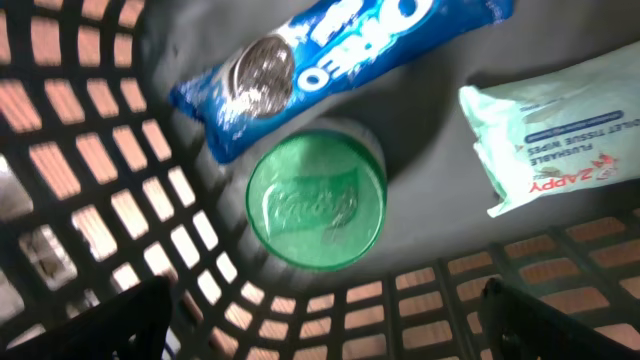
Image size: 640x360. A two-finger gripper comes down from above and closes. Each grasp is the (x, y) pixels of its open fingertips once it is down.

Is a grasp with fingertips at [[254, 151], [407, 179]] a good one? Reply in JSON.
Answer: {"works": true}

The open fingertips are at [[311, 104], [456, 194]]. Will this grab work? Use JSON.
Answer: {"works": false, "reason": "slips"}

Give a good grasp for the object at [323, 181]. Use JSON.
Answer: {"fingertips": [[256, 148], [395, 227]]}

